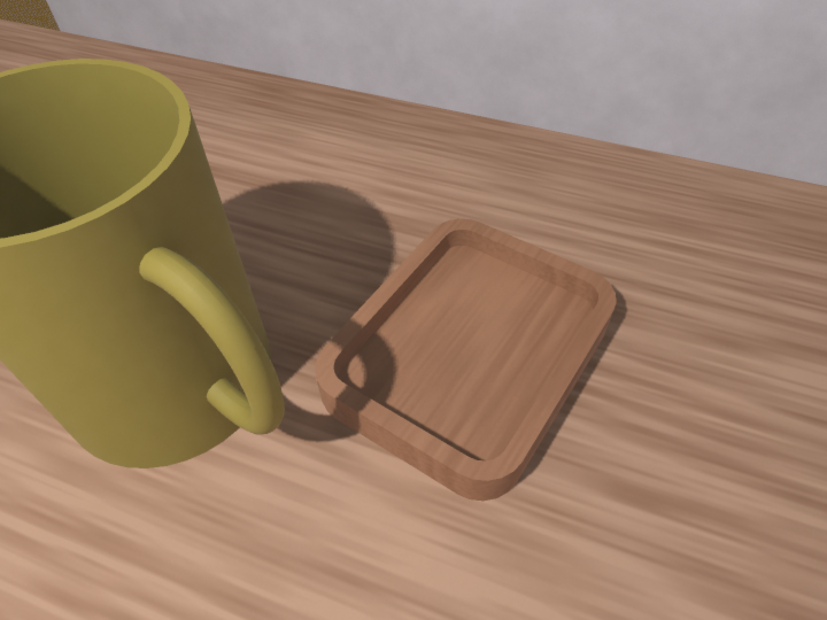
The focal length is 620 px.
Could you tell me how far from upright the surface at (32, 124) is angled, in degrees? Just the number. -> 0
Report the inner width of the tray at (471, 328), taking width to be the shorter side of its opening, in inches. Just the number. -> 3
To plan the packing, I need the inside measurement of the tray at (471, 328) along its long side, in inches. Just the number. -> 4
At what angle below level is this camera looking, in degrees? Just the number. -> 51
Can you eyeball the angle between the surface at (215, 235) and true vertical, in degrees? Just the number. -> 0
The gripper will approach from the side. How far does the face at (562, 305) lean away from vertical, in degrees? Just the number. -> 90
